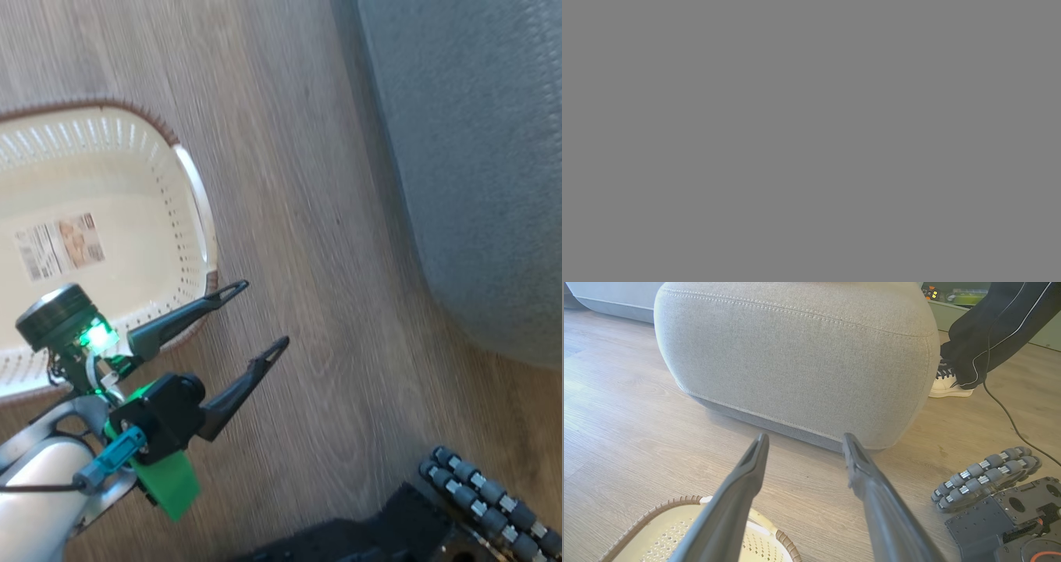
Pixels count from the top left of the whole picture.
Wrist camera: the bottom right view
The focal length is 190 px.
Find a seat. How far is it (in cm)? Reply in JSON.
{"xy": [796, 359], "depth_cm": 31.0}
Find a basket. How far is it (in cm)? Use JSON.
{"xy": [664, 504], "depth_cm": 24.5}
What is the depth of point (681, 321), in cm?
34.2
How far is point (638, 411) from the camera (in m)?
0.553
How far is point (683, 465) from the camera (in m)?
0.450
